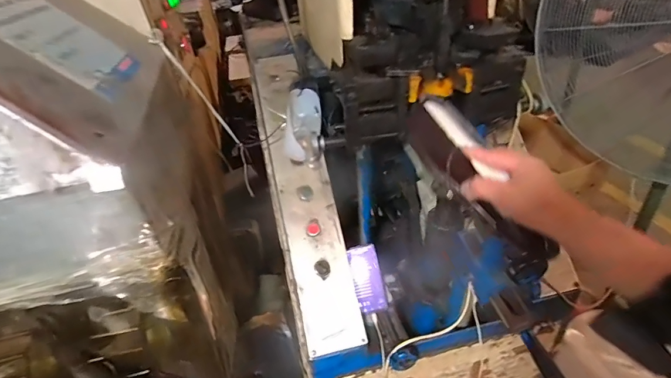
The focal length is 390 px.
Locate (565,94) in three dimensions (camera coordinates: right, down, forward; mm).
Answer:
(1259, -518, 2148)

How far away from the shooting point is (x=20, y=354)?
74.2 cm

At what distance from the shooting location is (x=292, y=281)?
893 millimetres

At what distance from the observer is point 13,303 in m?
0.484

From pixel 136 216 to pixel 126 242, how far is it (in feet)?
0.142

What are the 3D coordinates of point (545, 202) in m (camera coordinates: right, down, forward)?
(0.217, 0.014, 0.407)

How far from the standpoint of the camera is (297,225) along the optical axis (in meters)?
0.915

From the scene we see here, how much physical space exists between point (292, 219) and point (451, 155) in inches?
19.91

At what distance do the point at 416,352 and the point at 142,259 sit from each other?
639 mm

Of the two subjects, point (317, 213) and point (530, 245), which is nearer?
point (530, 245)

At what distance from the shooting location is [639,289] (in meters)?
0.376

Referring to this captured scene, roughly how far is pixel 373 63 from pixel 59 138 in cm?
48.6

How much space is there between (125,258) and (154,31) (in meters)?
0.541

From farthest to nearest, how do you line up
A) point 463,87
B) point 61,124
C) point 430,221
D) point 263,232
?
point 263,232 > point 430,221 > point 463,87 > point 61,124

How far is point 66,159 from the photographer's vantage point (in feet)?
1.362

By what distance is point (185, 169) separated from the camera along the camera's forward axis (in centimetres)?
69.6

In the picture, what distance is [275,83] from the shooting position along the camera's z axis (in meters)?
1.010

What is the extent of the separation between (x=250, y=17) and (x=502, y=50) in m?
1.263

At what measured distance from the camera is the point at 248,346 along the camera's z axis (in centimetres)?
113.0

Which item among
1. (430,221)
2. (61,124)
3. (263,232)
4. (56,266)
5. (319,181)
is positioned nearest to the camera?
(61,124)

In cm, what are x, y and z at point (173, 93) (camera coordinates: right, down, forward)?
(-32.6, -19.3, 78.9)

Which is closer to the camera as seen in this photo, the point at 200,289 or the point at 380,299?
the point at 200,289

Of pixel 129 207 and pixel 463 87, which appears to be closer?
pixel 129 207
